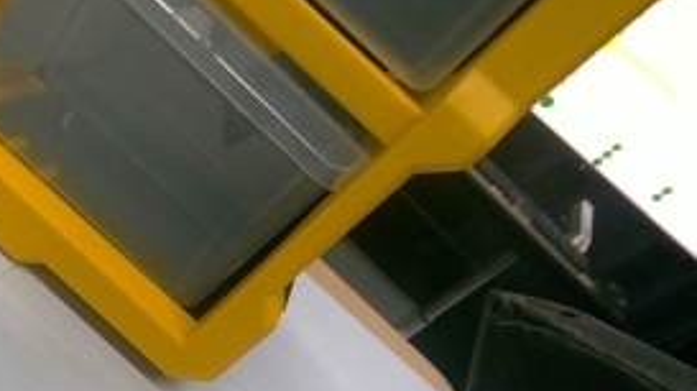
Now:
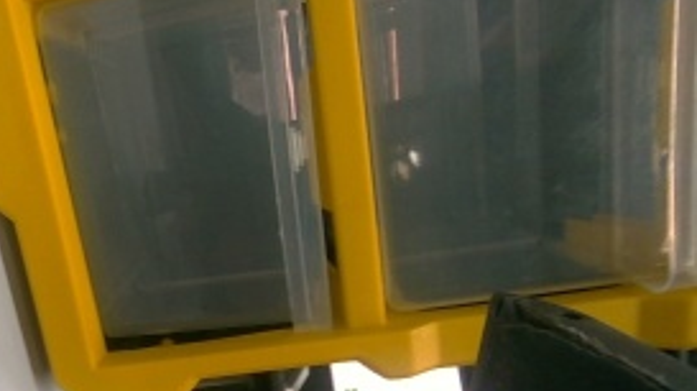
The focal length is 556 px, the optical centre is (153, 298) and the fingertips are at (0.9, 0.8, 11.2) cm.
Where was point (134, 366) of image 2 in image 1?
[213, 318]
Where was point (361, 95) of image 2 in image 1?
out of view
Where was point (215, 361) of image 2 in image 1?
[278, 267]
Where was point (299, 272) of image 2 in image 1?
[291, 134]
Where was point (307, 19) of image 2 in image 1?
out of view
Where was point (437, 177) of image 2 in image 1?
out of view
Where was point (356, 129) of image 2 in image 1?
out of view
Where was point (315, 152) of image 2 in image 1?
[216, 13]
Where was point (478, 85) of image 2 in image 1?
out of view
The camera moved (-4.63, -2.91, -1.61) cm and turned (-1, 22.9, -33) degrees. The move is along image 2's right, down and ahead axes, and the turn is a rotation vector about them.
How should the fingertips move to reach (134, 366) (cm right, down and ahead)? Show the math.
Same point in image 1: (213, 318)
Lens distortion: small
Without the rotation = (213, 318) rotated by (1, -22.9, 33) degrees = (-21, 275)
Shift in x = -21 - 134 = -155 px
Pixels from centre = -21 - 153 = -174 px
Depth = (focal length * move right - pixels from centre * move ahead) / shift = (556 * (-4.63) - (-174) * (-1.61)) / (-155) = (-2574.28 - 280.14) / (-155) = -2854.42 / (-155) = 18.4 cm
Right of the camera = (x - centre x) * depth / focal length = (134 - 153) * 18.4 / 556 = -0.6 cm
Down from the camera = (y - centre y) * depth / focal length = (366 - 298) * 18.4 / 556 = 2.3 cm
Offset = (right, down, depth) - fingertips = (-0.6, 2.3, 18.4) - (0.9, 0.8, 11.2) = (-1.5, 1.5, 7.2) cm
Would the fingertips close on that exact spot? no
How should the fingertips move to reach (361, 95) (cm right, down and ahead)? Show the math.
Same point in image 1: out of view, so can't triangulate
Estimated depth: about 15.6 cm
Right of the camera = (x - centre x) * depth / focal length = (361 - 153) * 15.6 / 556 = 5.8 cm
Down from the camera = (y - centre y) * depth / focal length = (95 - 298) * 15.6 / 556 = -5.7 cm
Offset = (right, down, depth) - fingertips = (5.8, -5.7, 15.6) - (0.9, 0.8, 11.2) = (4.9, -6.5, 4.4) cm
Would the fingertips close on that exact spot? no
